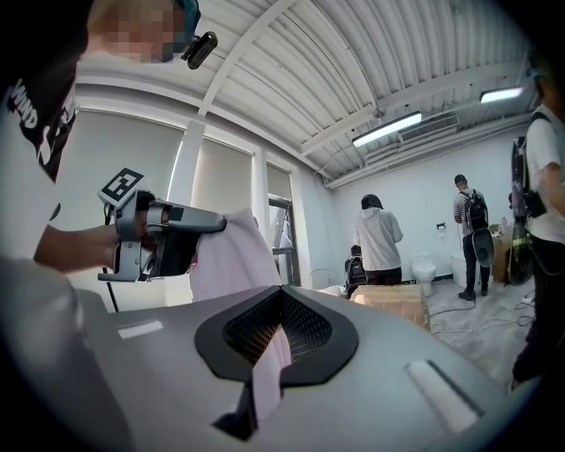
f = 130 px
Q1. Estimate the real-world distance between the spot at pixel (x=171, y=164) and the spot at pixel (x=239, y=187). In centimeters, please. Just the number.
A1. 84

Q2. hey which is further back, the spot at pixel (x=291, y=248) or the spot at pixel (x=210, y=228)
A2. spot at pixel (x=291, y=248)

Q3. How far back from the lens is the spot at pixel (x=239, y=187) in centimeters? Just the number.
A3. 166

